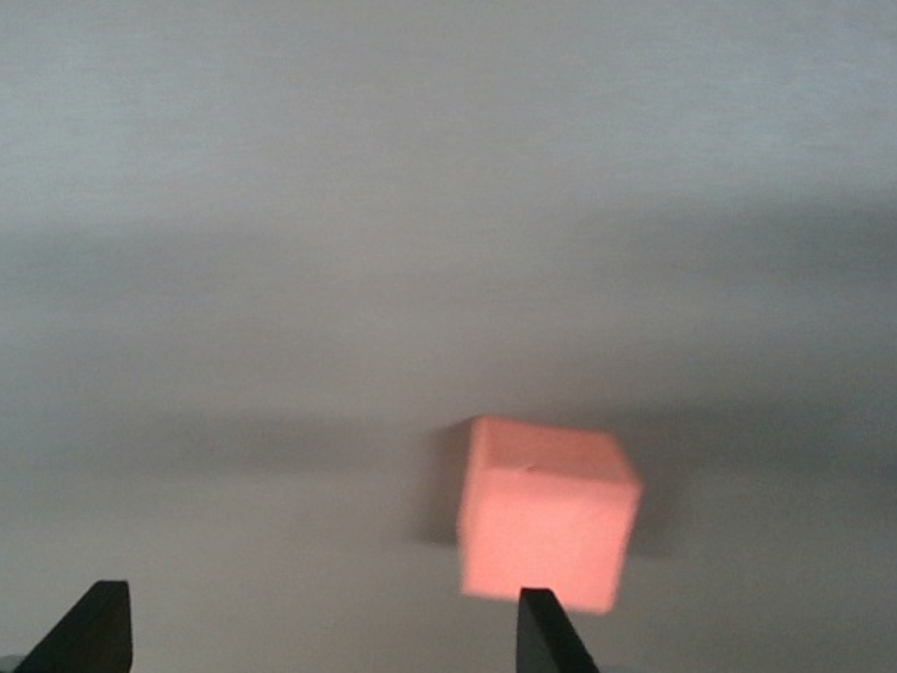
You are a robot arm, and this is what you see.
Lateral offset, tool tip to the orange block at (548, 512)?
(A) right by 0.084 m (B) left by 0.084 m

(A)

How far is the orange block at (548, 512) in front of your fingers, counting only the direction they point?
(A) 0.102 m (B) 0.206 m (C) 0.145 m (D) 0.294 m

(A)

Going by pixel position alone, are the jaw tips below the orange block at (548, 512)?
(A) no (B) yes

(B)

